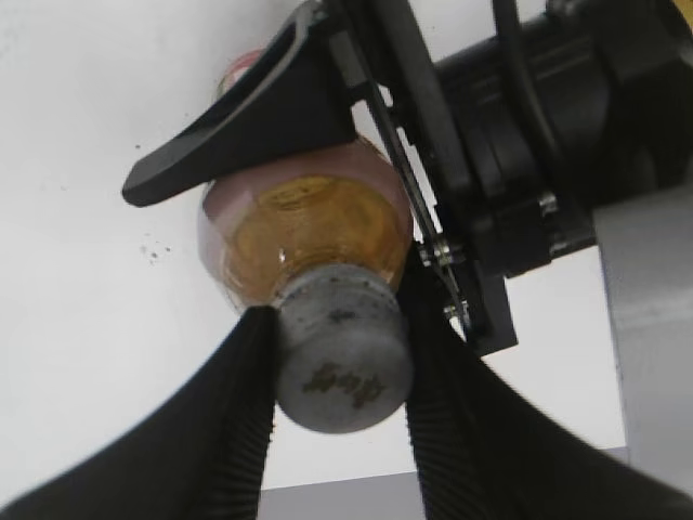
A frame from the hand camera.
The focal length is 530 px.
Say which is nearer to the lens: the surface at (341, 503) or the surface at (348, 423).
the surface at (348, 423)
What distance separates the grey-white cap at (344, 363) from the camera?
about 101 mm
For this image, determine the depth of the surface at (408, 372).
about 105 mm
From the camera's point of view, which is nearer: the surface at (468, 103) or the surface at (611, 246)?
the surface at (611, 246)
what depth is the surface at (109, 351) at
about 371 mm
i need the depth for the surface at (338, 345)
about 101 mm
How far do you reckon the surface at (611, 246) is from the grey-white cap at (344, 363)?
about 52 mm
